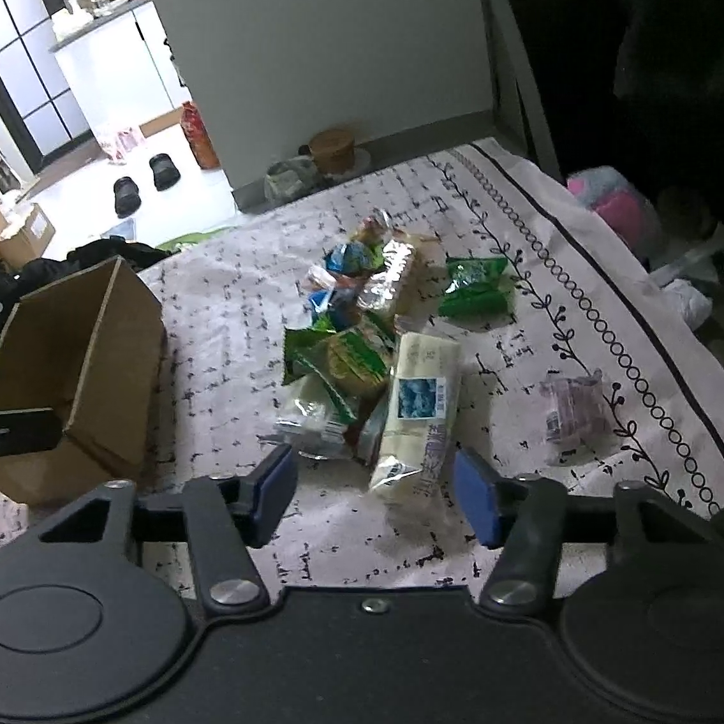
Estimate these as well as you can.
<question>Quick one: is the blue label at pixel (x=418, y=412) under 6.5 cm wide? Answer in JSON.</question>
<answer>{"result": true}</answer>
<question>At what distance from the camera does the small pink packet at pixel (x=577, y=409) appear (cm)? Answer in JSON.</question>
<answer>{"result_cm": 28.7}</answer>
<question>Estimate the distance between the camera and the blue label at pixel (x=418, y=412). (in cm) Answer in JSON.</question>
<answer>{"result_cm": 30.5}</answer>
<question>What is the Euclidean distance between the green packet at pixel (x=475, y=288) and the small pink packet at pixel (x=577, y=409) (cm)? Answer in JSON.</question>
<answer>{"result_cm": 12.9}</answer>
